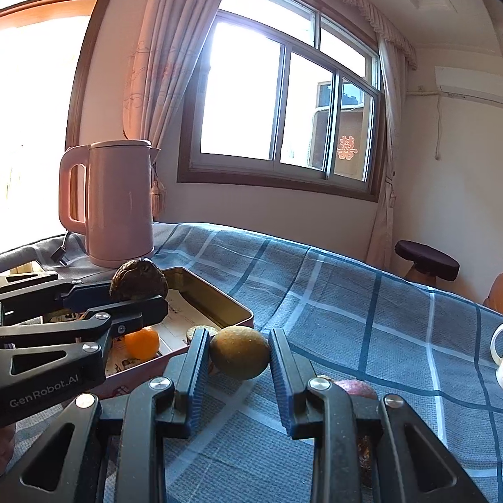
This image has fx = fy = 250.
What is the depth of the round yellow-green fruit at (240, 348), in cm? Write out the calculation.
Actual size ≈ 2.6 cm
Edge pixels: (240, 325), (240, 380)
Apparent size = 380 - 325 = 55 px
Depth = focal length * actual size / apparent size = 250 * 2.6 / 55 = 11.8 cm
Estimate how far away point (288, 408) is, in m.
0.071
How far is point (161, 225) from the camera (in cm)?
56.5
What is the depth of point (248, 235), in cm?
47.3
